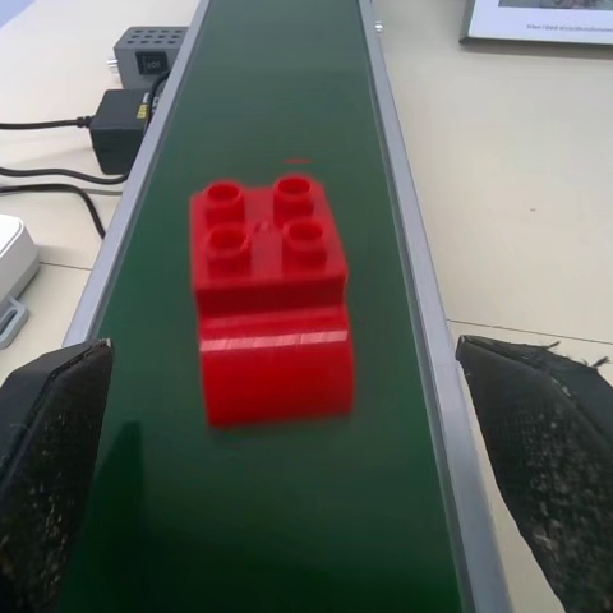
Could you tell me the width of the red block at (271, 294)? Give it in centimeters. 3 centimeters
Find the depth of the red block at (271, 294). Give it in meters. 0.11 meters
